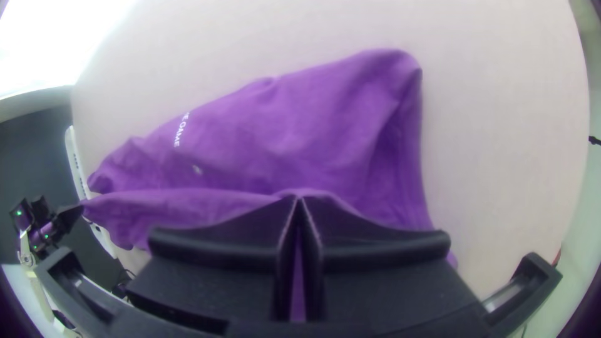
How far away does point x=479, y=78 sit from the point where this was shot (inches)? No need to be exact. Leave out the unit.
5

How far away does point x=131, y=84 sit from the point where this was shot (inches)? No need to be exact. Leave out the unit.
10

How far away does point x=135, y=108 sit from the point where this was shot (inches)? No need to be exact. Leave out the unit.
10

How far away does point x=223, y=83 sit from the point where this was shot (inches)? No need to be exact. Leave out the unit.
7

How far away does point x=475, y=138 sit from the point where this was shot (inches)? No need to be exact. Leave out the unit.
5

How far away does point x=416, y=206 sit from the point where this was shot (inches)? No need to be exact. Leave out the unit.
6

